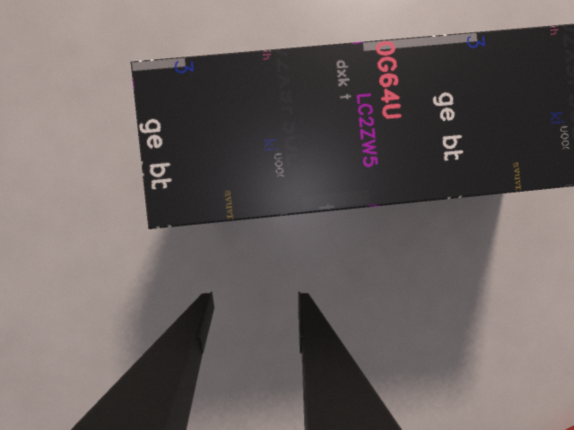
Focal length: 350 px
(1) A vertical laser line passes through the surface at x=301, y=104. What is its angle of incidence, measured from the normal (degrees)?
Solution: 0
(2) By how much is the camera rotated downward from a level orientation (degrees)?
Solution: 88
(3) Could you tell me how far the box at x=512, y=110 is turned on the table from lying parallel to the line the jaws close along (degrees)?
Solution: 6
